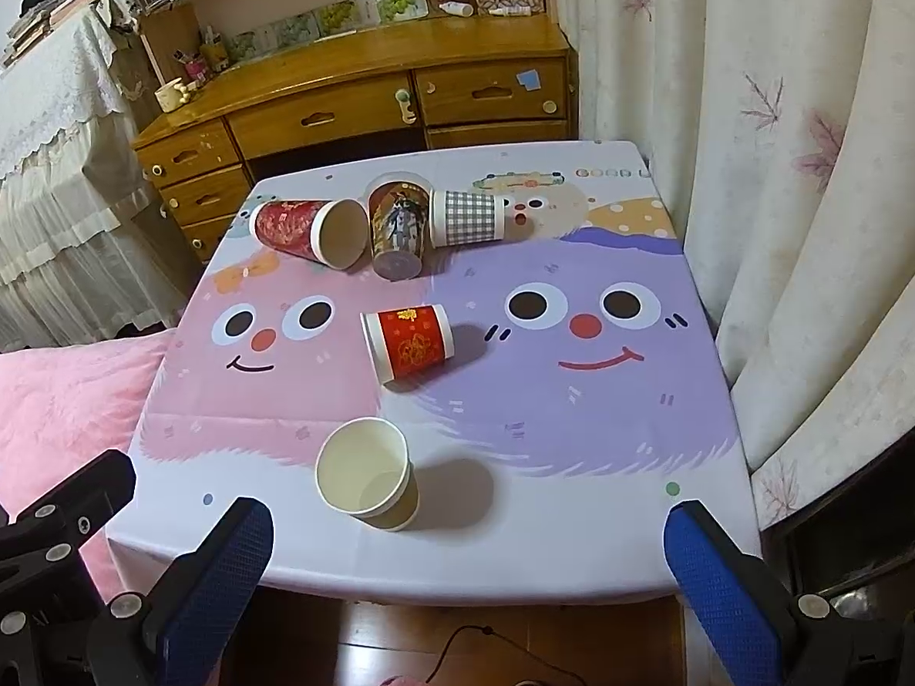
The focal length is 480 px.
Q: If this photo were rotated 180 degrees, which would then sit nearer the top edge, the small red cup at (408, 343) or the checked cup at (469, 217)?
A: The small red cup.
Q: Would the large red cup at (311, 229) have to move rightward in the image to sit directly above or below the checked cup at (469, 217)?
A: Yes.
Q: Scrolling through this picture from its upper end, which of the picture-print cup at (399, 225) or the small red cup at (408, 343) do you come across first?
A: The picture-print cup.
